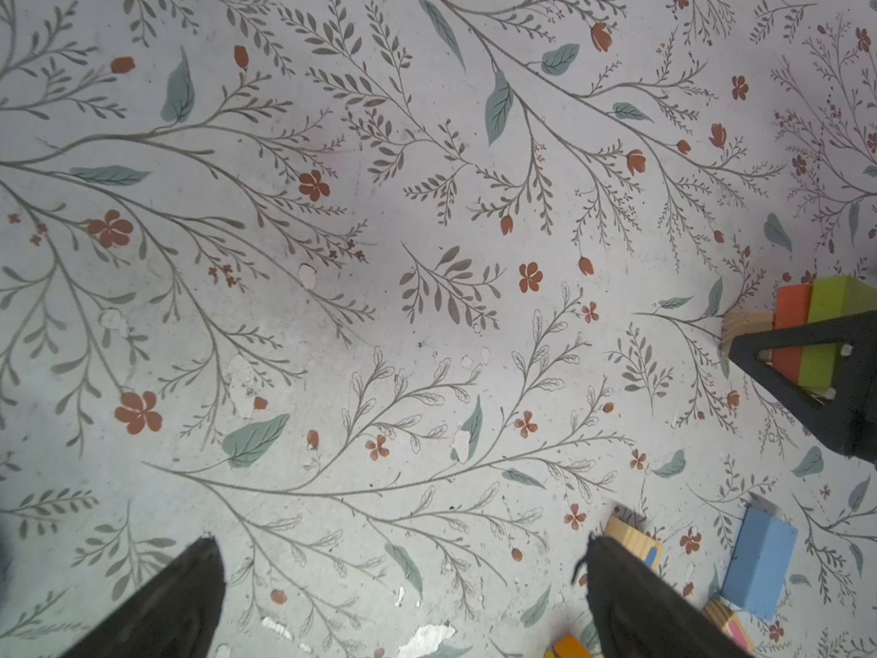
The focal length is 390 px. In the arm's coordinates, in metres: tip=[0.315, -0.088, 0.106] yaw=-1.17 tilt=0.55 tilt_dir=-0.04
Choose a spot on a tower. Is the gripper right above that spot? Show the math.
Tower: pixel (794, 305)
Spot straight below the gripper: (354, 452)
Error right in the image ≈ 0.257 m
Error up in the image ≈ 0.073 m
Image right, in the arm's axes = (cos(yaw), sin(yaw)) = (cos(-1.17), sin(-1.17)) = (0.390, -0.921)
Image up, in the arm's axes = (-sin(yaw), cos(yaw)) = (0.921, 0.390)
Move = error right × image right + error up × image up = 0.257 × (0.390, -0.921) + 0.073 × (0.921, 0.390) = (0.167, -0.208) m
Target = tip + move = (0.315, -0.088) + (0.167, -0.208) = (0.482, -0.296) m
Distance to move = √(0.167² + (-0.208)²) = 0.267 m
Lined up (within 0.02 m)? 0.267 ≥ 0.02, so no
